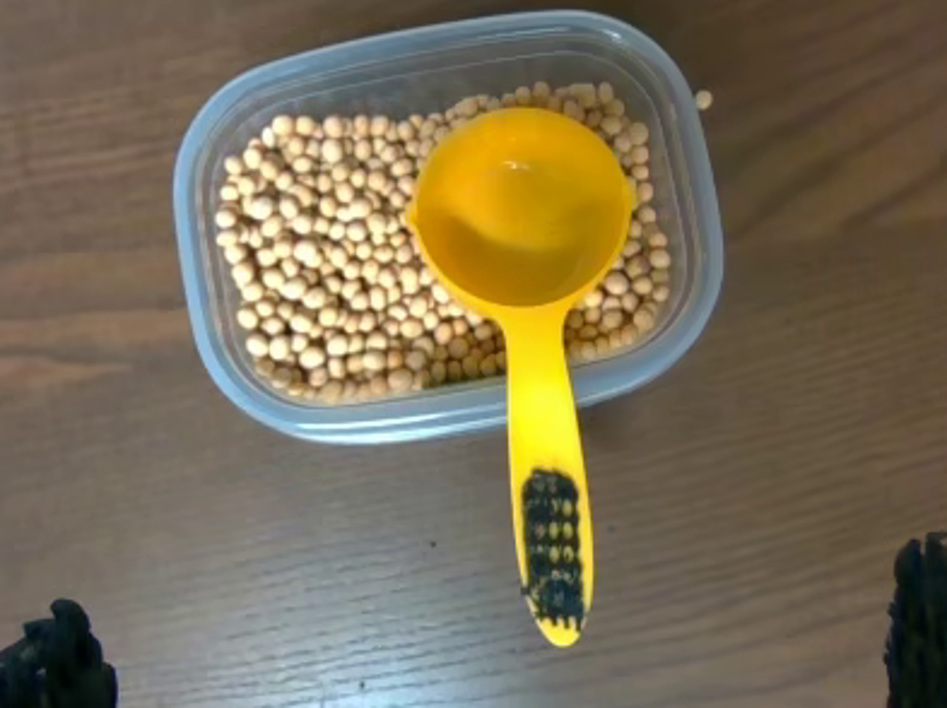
> What's the distance between the gripper's fingertips and the yellow scoop at (521, 198)? Use a full sentence.
The gap between the jaw tips and the yellow scoop at (521, 198) is about 17.9 cm.
